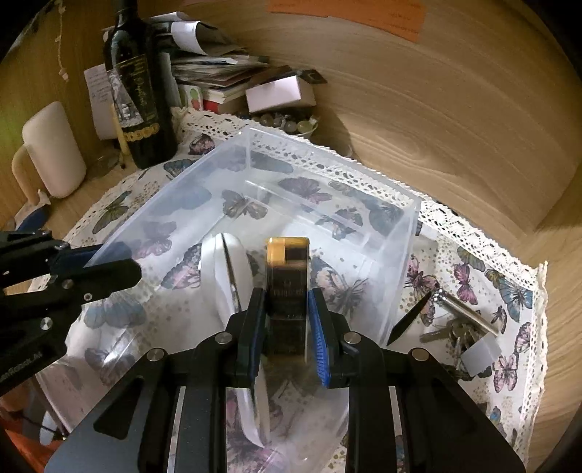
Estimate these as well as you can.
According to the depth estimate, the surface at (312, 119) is 25.7 centimeters from the camera.
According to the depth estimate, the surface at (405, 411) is 5.0 centimeters from the camera.
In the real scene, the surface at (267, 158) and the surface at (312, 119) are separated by 10.1 centimeters, point to point.
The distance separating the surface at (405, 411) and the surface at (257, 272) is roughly 15.0 centimeters.
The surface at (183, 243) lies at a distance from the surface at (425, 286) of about 23.5 centimeters.
